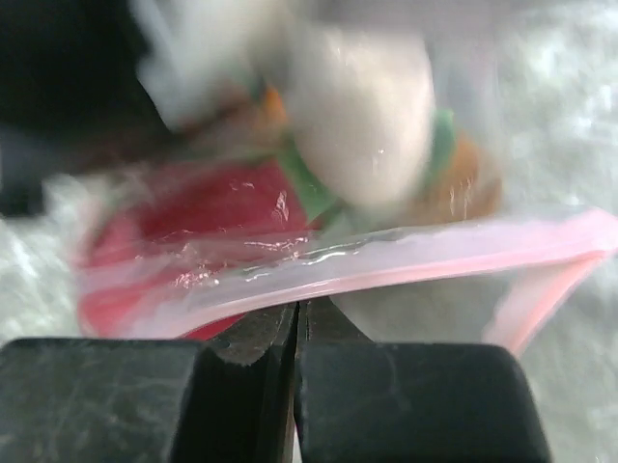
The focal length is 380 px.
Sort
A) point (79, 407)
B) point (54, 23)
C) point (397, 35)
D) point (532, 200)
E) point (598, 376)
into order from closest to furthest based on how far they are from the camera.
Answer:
point (79, 407) < point (54, 23) < point (598, 376) < point (532, 200) < point (397, 35)

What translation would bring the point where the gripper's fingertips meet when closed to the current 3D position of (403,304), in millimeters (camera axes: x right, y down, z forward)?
(50, 20, 47)

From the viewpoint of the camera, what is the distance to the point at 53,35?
0.228ft

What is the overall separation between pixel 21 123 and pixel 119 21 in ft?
0.108

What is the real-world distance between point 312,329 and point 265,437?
0.087ft

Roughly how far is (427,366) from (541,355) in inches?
6.99

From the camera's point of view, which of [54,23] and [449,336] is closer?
[54,23]

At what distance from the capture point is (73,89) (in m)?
0.075

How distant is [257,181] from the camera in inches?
7.11

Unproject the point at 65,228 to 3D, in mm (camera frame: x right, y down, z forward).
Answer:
(-177, -1, 266)

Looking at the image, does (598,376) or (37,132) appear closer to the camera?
(37,132)

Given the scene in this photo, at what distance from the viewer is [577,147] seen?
0.193 m

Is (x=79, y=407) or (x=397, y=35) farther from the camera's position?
(x=397, y=35)

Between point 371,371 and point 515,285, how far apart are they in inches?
7.04

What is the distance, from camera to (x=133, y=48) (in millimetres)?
69

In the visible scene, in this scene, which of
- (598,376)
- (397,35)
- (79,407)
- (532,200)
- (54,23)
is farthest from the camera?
(397,35)

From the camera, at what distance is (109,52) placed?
0.071m

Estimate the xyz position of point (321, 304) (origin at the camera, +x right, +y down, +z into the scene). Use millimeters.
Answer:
(1, 20, 103)

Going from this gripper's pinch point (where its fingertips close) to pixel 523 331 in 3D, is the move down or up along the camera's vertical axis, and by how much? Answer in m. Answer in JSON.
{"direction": "down", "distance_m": 0.030}

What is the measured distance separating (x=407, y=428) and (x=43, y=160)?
97 millimetres

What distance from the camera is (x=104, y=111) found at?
76 mm

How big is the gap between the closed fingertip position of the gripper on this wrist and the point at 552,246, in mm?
118

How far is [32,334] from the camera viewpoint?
25.2 centimetres

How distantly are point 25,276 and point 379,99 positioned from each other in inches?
10.80

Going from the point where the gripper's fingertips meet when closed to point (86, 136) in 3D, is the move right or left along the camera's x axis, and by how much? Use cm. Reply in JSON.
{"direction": "left", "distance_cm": 4.4}

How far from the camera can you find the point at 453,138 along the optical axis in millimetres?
202

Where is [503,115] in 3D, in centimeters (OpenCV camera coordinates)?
(10.3, -6.3, 20.7)
